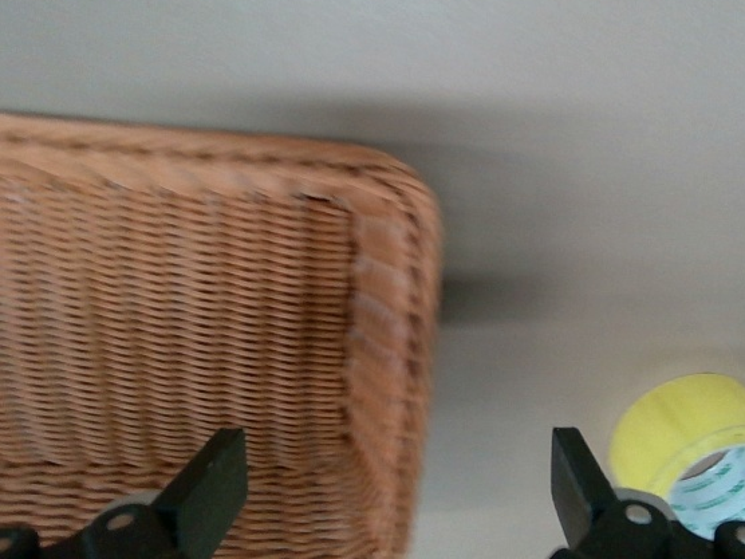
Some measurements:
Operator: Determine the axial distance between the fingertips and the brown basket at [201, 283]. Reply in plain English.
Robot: Close to 10.7 cm.
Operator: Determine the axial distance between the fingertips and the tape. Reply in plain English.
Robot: Close to 13.0 cm.
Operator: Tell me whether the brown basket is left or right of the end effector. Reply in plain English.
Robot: I'd say left.
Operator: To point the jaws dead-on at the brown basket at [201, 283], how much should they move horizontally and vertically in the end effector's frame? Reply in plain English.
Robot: Go 11.0 cm left and 3.2 cm up.
